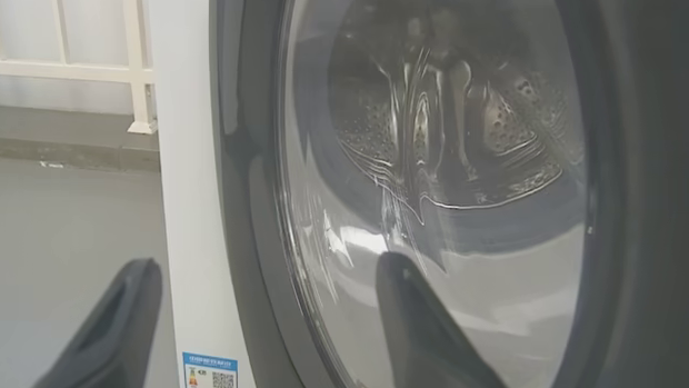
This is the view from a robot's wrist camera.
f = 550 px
Depth to pixel 171,28, please. Give it in cm. Leave out the unit.
=> 45.0
depth of pixel 25,242
Give it in cm. Leave out the unit.
=> 96.9
Range to pixel 91,41 (cm)? Leave out the unit.
=> 116.5
Say the depth of pixel 93,71. Give it in cm. Leave out the unit.
=> 117.4
distance from camera to pixel 5,62 (cm)? Leave out the unit.
=> 116.6
What depth would a depth sensor at the camera report for pixel 139,32 (cm)? Leave out the unit.
=> 113.6
what is distance between pixel 25,242 and pixel 139,32
Give it in cm. Leave out the unit.
=> 49.7
What's the depth to pixel 12,322 (cm)? Leave out the unit.
=> 78.6
